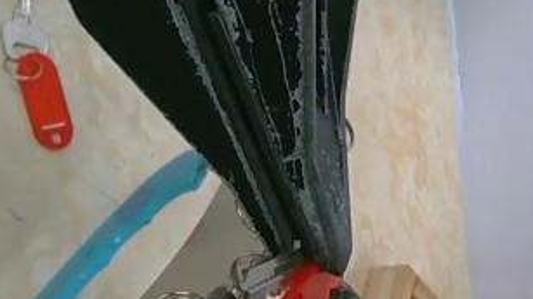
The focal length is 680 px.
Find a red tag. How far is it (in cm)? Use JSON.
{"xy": [35, 72], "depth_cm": 33.4}
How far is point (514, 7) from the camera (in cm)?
67.2
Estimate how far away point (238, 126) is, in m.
0.138
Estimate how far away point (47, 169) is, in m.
0.336
